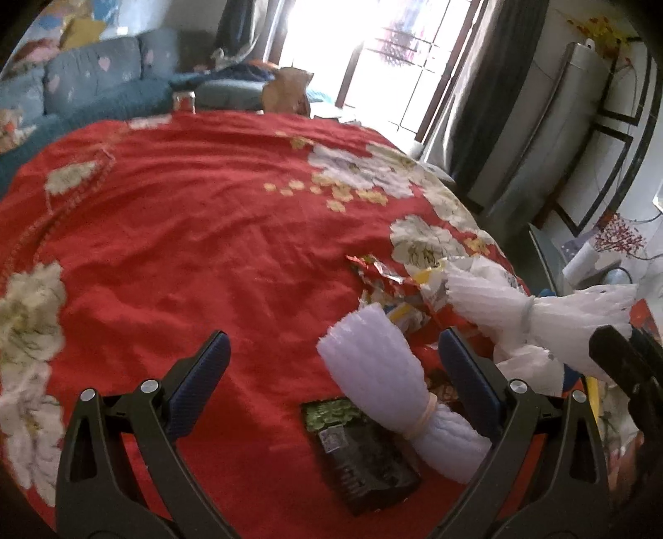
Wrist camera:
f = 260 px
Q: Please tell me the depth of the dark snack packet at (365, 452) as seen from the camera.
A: I'd estimate 4.1 inches.
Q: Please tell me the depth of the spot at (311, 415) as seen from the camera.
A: I'd estimate 4.9 inches.
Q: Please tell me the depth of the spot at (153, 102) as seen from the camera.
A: I'd estimate 43.2 inches.
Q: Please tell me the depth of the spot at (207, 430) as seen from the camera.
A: I'd estimate 4.0 inches.
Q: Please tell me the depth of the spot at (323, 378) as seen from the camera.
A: I'd estimate 5.8 inches.
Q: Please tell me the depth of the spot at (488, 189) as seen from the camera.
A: I'd estimate 67.7 inches.
